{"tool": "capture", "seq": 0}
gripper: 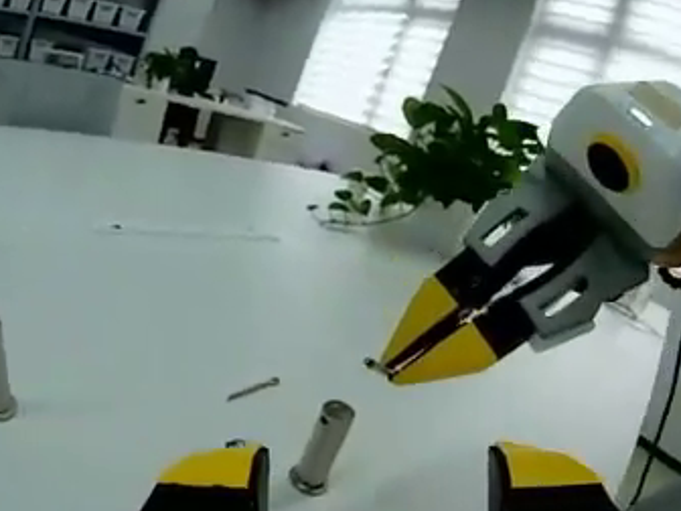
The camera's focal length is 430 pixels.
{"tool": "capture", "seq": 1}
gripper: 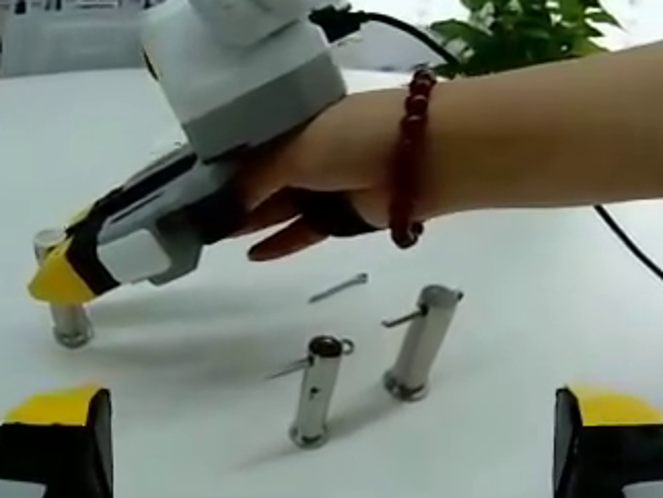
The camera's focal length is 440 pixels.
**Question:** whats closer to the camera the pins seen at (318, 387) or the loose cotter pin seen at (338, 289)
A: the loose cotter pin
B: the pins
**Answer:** B

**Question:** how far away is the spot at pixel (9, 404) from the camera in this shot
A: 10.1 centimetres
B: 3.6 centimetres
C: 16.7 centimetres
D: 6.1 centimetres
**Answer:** C

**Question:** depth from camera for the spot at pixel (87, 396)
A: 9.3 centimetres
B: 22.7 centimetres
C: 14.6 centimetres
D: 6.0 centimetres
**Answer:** A

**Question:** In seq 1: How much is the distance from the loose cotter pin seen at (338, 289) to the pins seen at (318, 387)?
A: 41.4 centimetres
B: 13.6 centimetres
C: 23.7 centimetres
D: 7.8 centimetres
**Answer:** B

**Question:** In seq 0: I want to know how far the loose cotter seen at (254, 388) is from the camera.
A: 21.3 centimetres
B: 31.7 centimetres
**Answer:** B

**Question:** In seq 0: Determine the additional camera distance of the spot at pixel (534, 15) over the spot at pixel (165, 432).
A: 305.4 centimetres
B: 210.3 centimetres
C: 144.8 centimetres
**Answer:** B

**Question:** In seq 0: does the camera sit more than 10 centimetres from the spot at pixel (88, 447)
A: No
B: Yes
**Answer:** B

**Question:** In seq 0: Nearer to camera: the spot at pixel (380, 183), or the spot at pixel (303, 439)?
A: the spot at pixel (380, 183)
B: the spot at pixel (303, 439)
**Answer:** B

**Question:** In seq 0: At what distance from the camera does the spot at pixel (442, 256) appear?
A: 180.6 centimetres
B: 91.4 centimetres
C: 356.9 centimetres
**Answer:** B

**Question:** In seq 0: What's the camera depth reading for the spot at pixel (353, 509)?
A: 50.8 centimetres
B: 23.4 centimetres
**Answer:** B

